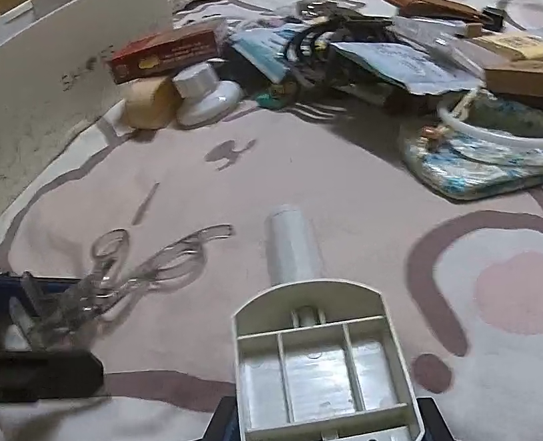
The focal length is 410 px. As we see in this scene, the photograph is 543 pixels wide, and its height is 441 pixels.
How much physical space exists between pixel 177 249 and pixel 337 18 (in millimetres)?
177

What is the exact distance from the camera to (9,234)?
238 millimetres

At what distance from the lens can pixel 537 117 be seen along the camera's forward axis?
7.76 inches

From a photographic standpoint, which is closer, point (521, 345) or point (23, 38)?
point (521, 345)

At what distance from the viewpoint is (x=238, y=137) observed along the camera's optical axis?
0.866 ft

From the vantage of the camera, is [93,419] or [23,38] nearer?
[93,419]

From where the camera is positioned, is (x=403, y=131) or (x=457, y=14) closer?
(x=403, y=131)

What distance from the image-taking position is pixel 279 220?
174 mm

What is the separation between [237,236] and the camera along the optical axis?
0.186m

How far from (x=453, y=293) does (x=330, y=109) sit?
16.5cm

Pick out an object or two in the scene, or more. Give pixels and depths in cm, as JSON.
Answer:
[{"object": "white scraper", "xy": [325, 385], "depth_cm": 10.6}]

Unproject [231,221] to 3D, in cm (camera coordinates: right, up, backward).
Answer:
(-1.9, 0.0, -19.6)

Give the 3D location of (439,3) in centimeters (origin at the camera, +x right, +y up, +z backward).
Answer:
(14.5, 21.1, -32.6)

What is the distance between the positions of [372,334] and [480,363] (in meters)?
0.040

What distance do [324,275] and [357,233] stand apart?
2.7 centimetres

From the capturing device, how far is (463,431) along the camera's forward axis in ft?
0.324

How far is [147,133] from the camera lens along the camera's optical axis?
1.008 ft

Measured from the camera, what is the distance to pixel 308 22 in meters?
0.350
